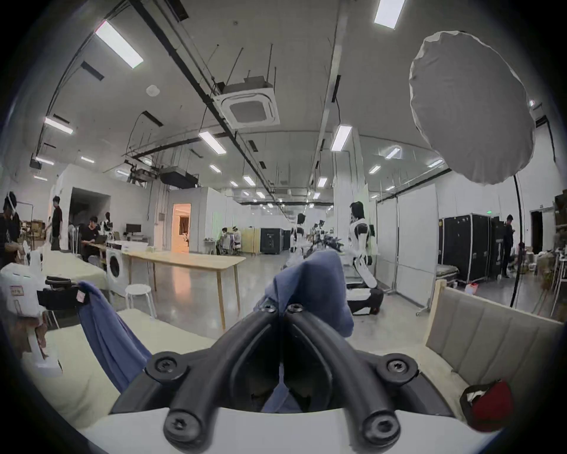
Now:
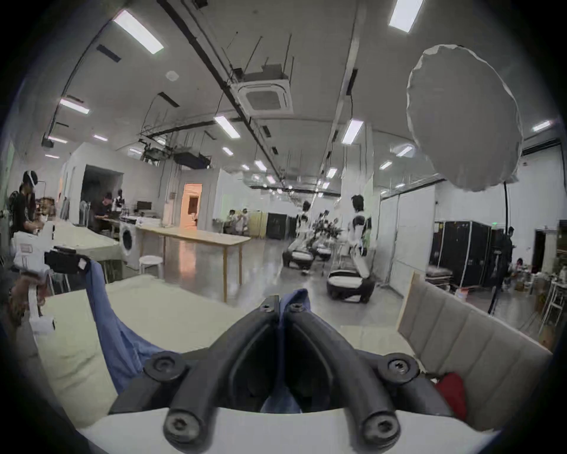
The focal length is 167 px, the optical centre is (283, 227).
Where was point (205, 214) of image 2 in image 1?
[196, 233]
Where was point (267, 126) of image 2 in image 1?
[253, 140]
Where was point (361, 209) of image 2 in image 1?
[362, 216]
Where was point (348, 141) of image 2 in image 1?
[337, 148]
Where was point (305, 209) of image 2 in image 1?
[300, 222]
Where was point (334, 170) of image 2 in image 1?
[324, 179]
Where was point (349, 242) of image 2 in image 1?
[351, 252]
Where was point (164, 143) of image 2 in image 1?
[150, 163]
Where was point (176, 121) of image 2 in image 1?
[161, 140]
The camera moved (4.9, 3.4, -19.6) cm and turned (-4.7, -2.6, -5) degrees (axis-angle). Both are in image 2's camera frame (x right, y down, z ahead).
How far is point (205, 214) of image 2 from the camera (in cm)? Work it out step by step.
Same point in image 1: (196, 233)
Lens distortion: too large to triangulate
Depth by eye ≈ 675.3 cm
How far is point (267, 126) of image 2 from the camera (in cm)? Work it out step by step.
Same point in image 1: (253, 140)
Lens distortion: too large to triangulate
Depth by eye ≈ 639.0 cm
